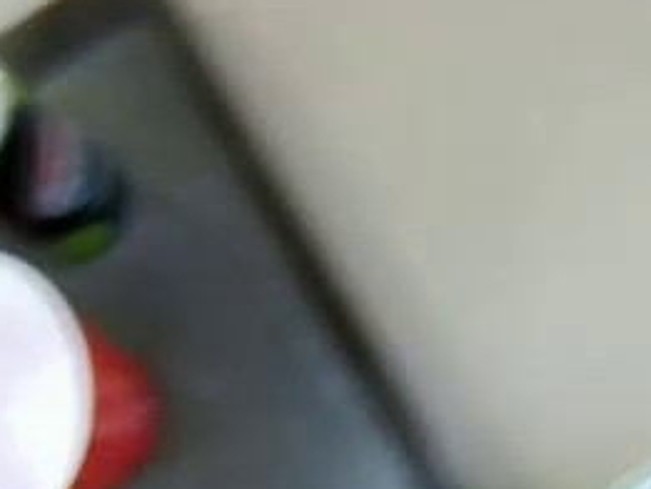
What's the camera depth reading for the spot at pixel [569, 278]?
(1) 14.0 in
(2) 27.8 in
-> 1
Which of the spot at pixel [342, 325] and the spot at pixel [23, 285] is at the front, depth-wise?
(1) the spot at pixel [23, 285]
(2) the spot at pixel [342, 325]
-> 1
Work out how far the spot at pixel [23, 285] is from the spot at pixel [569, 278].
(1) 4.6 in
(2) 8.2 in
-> 2
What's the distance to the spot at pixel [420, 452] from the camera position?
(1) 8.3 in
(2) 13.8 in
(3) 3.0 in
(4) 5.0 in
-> 2
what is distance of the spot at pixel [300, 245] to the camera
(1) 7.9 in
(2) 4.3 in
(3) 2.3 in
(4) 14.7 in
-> 4
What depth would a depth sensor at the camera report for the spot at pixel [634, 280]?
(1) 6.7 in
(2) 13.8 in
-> 2
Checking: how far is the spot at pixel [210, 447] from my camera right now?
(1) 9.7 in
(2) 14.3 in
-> 2
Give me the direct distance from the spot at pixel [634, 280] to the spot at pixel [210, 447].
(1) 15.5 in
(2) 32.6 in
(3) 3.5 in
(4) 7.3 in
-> 4
